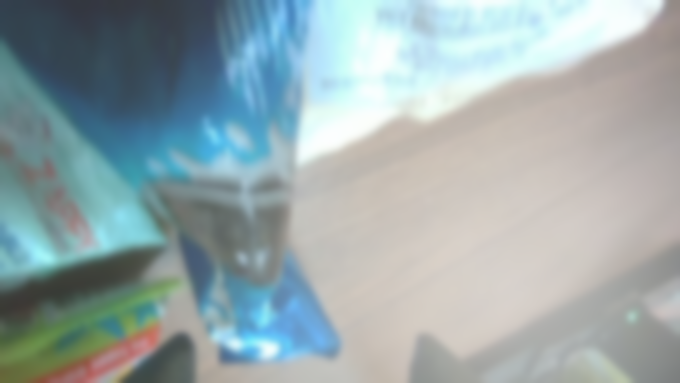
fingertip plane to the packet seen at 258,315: 1.5 in.
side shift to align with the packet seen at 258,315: 0.5 in left.
